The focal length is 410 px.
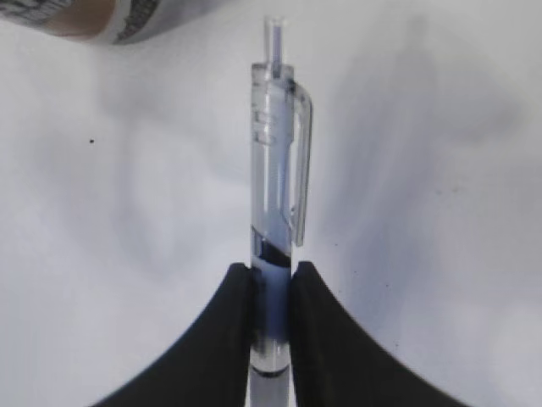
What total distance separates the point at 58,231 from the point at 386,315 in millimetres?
157

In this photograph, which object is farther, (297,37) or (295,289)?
(297,37)

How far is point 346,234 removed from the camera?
177 millimetres

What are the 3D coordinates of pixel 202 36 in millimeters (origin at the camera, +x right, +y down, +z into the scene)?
(-29, -62, 174)

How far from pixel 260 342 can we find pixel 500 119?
12.3cm

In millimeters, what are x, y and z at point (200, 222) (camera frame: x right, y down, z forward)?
(-33, 16, 187)

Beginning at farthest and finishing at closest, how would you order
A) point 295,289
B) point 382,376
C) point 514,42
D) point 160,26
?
point 160,26 → point 514,42 → point 295,289 → point 382,376

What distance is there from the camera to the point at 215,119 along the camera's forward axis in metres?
0.179

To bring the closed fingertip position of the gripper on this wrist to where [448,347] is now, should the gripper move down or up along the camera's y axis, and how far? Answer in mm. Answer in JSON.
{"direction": "down", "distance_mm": 43}

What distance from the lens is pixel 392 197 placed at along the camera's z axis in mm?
172

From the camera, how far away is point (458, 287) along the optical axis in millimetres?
173

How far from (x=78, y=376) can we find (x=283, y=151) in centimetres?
18.3

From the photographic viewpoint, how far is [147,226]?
192 mm

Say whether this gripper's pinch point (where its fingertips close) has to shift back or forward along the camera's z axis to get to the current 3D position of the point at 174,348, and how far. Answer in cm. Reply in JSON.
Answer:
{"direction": "back", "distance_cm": 4.5}

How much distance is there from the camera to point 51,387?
0.217 m

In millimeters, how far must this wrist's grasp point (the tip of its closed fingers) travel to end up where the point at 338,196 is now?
65

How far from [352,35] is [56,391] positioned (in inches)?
8.85

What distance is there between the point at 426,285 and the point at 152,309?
0.411 ft

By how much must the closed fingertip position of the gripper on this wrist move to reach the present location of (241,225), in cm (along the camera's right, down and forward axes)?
(-1.2, -0.8, 6.3)

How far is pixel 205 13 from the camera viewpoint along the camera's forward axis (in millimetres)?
172

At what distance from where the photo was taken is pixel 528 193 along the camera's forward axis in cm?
16.3

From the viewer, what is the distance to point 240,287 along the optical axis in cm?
10.0

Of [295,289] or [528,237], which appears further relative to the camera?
[528,237]

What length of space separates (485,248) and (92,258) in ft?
0.574

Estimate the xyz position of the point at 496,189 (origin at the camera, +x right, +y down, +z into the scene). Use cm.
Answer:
(8.8, 0.1, 16.5)

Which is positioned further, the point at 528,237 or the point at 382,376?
the point at 528,237

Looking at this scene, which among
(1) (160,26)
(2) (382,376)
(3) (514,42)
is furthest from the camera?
(1) (160,26)
